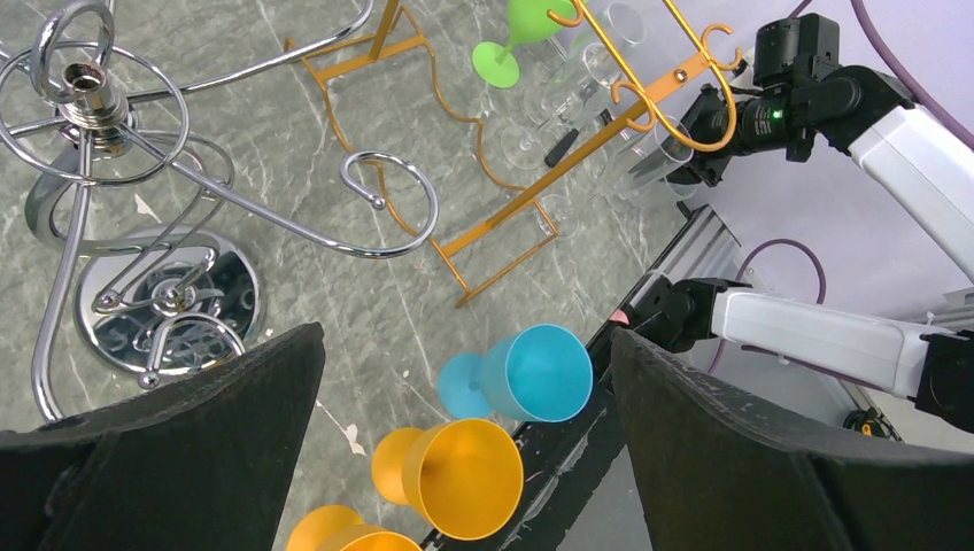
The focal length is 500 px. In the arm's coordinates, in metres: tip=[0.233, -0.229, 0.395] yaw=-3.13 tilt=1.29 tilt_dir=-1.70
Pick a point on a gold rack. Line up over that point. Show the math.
Gold rack: at (701, 62)
Where the gripper would land: (302, 424)
Offset right in the picture ≈ 0.185 m
Offset up in the picture ≈ 0.221 m
Picture right, in the arm's axes = (cos(yaw), sin(yaw)) = (cos(-3.13), sin(-3.13)) = (-1.000, -0.012)
Picture up, in the arm's axes = (-sin(yaw), cos(yaw)) = (0.012, -1.000)
Move = offset right × picture right + offset up × picture up = 0.185 × (-1.000, -0.012) + 0.221 × (0.012, -1.000) = (-0.182, -0.223) m
Target = tip + move = (0.233, -0.229) + (-0.182, -0.223) = (0.051, -0.452) m
Length of the move = √((-0.182)² + (-0.223)²) = 0.288 m
Lined up to begin with (within 0.02 m)? 0.288 ≥ 0.02, so no
